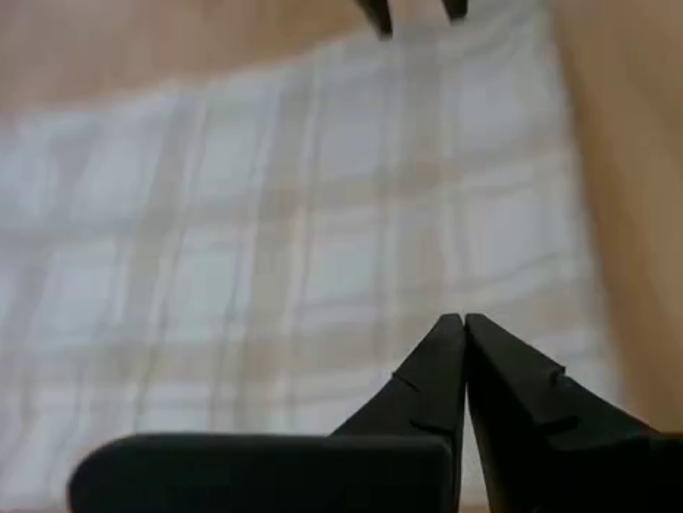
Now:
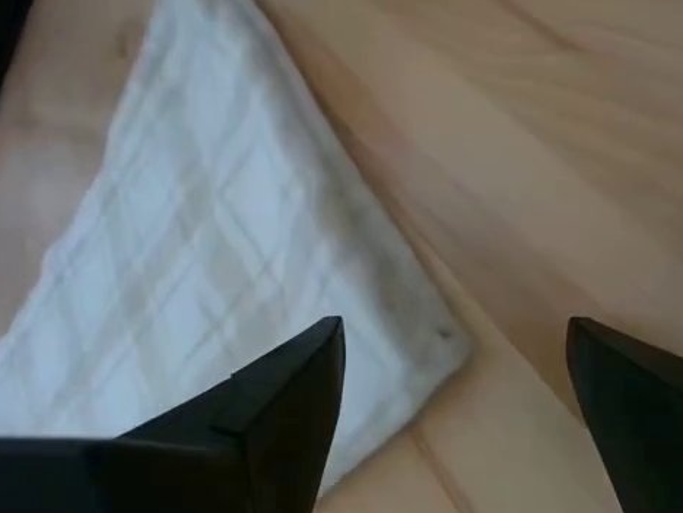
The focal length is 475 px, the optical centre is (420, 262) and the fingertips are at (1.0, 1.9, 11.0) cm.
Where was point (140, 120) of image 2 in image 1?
[379, 61]
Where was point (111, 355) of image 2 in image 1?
[216, 233]
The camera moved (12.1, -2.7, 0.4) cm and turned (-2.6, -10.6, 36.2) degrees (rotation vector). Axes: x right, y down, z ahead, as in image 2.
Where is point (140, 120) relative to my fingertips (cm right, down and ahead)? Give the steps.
Match in image 1: (379, 61)
Lens distortion: small
With the camera's turn undone = (379, 61) rotated by (2.6, 10.6, -36.2) degrees = (344, 78)
Parallax in x = 344 - 140 = 204 px
Pixels from centre = 344 - 420 = -76 px
Depth = (focal length * move right - pixels from centre * move ahead) / parallax = (475 * 12.1 - (-76) * 0.4) / 204 = (5747.5 - (-30.4)) / 204 = 5777.9 / 204 = 28.3 cm
Right of the camera ~ -16.9 cm
Down from the camera ~ -8.6 cm
From the fingertips = (right, down, depth) - fingertips = (-16.9, -8.6, 28.3) - (1.0, 1.9, 11.0) = (-17.9, -10.5, 17.3) cm
Between the fingers? no
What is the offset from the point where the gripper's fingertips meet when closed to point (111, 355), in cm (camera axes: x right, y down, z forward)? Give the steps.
Match in image 1: (216, 233)
Lens distortion: small
With the camera's turn undone = (216, 233) rotated by (2.6, 10.6, -36.2) degrees = (323, 308)
Parallax in x = 323 - 111 = 212 px
Pixels from centre = 323 - 420 = -97 px
Depth = (focal length * move right - pixels from centre * move ahead) / parallax = (475 * 12.1 - (-97) * 0.4) / 212 = (5747.5 - (-38.8)) / 212 = 5786.3 / 212 = 27.3 cm
Right of the camera ~ -18.0 cm
Down from the camera ~ 5.4 cm
From the fingertips = (right, down, depth) - fingertips = (-18.0, 5.4, 27.3) - (1.0, 1.9, 11.0) = (-19.0, 3.5, 16.3) cm
Between the fingers? no
